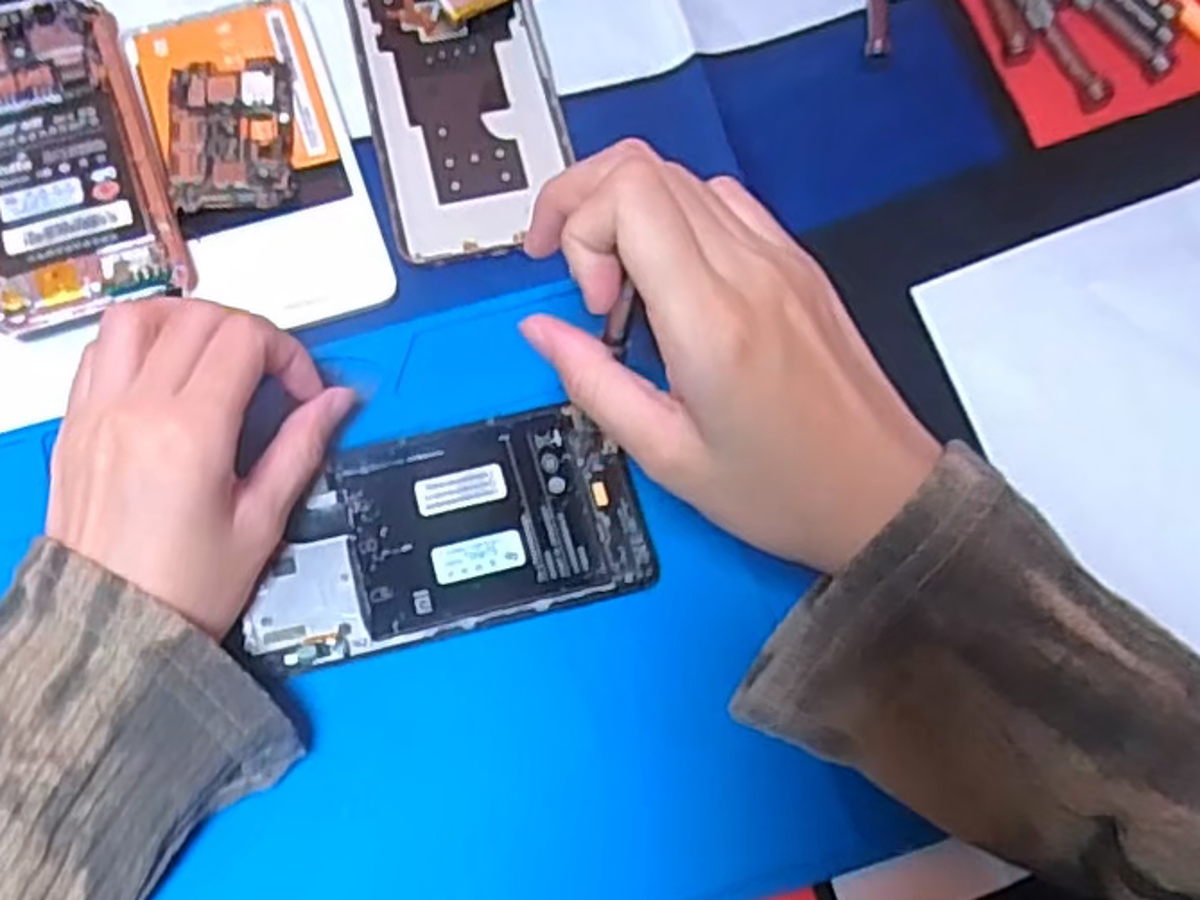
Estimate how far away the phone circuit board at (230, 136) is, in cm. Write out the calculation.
Edges: (250, 58), (249, 211)
Real span parallel to the image plane ~ 5.9 cm
Apparent span = sqrt((250 - 249)**2 + (211 - 58)**2) = 153 px
Focal length ~ 1010 px
Distance from the camera = focal length * real span / apparent span = 1010 * 5.9 / 153 = 38.9 cm
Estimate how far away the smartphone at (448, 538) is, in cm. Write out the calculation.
Edges: (240, 629), (649, 530)
Real span parallel to the image plane ~ 14.4 cm
Apparent span = sqrt((649 - 240)**2 + (629 - 530)**2) = 421 px
Distance from the camera = focal length * real span / apparent span = 1010 * 14.4 / 421 = 34.5 cm
